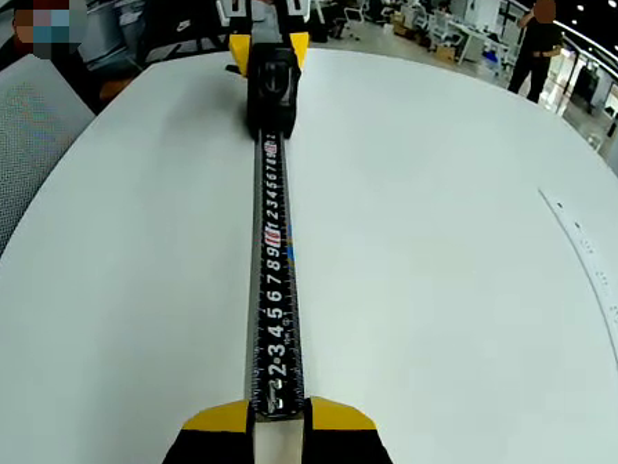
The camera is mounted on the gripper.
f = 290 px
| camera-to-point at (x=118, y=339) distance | 13.3 cm |
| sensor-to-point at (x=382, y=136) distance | 28.8 cm |
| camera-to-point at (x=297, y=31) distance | 25.6 cm |
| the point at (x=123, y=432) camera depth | 10.0 cm |
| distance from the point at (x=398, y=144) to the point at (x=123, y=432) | 32.1 cm |
